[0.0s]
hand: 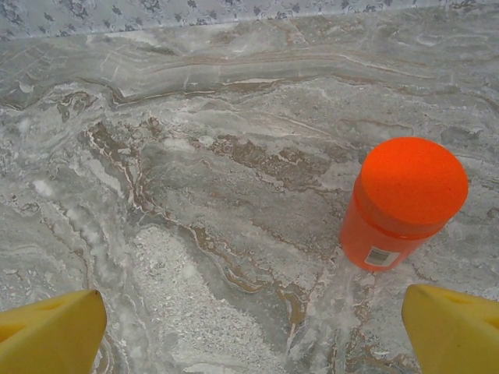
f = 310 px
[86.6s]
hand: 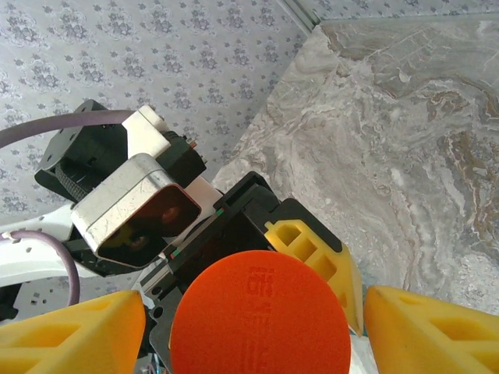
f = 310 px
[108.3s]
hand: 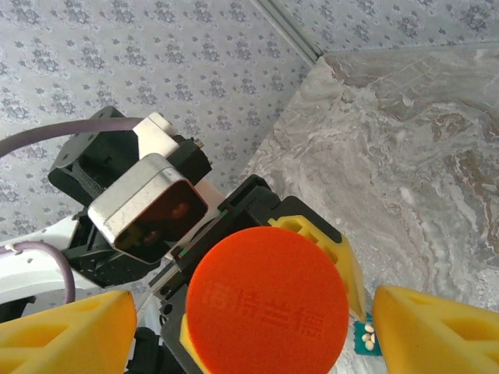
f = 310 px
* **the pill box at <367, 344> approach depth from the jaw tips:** 0.176 m
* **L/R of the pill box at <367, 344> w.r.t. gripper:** right
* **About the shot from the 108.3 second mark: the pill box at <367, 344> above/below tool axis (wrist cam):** down 0.251 m
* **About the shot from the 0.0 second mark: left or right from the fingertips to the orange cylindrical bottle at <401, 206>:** right
